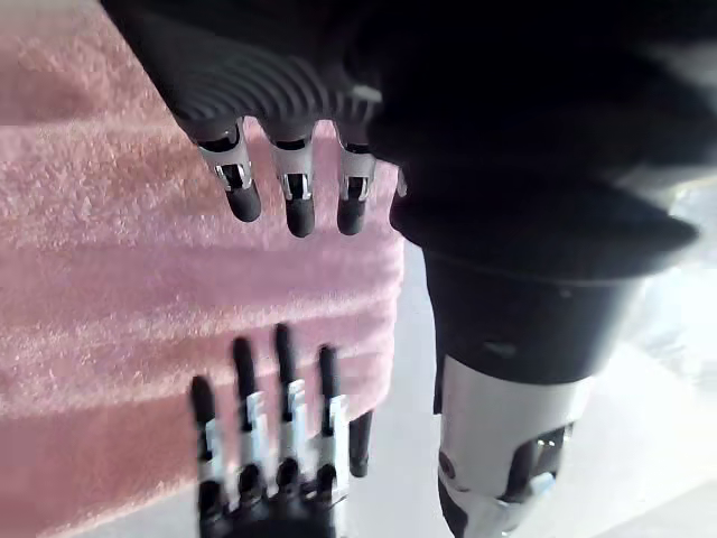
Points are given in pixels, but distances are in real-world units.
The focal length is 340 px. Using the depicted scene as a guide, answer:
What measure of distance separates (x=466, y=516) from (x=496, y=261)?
0.346ft

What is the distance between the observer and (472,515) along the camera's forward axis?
0.119 metres

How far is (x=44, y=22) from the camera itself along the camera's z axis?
128 mm

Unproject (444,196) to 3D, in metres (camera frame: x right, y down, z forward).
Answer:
(0.015, -0.016, 0.064)

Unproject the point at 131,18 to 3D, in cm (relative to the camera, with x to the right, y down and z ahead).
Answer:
(-3.8, -4.2, 5.4)

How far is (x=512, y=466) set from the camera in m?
0.102

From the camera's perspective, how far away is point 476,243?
64 mm

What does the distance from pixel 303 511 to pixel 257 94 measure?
0.151 metres

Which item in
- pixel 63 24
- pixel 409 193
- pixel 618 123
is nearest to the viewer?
pixel 618 123

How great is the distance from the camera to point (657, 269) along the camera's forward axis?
0.188ft

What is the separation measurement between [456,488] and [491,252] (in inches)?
3.76

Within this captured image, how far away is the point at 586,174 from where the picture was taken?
52mm

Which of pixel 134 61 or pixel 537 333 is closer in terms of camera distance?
pixel 537 333

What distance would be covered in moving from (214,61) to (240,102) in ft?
0.039

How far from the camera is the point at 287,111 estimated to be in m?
0.074

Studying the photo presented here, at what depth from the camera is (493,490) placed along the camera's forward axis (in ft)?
0.363

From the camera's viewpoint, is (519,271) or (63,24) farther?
(63,24)

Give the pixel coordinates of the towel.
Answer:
[113, 280]
